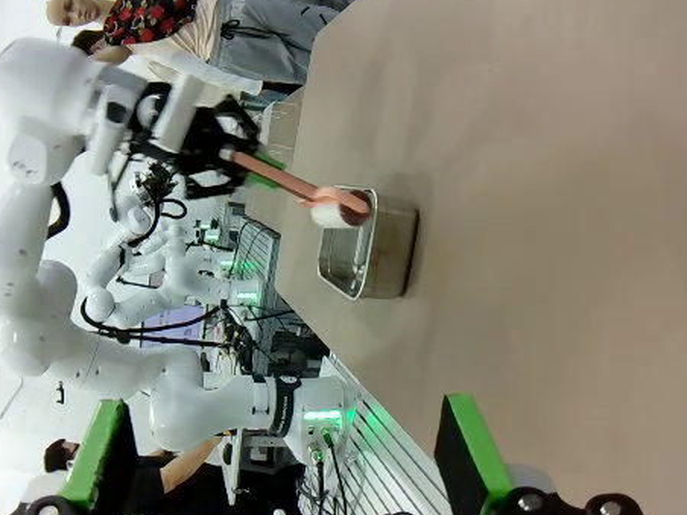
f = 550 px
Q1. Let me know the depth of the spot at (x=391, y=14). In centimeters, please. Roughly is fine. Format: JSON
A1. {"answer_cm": 76}

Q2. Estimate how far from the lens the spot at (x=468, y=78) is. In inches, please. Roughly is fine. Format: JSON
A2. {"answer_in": 21}

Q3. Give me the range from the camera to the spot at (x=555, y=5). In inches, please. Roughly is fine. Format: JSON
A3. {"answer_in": 16}

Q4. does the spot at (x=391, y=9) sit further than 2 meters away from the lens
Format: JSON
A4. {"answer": false}

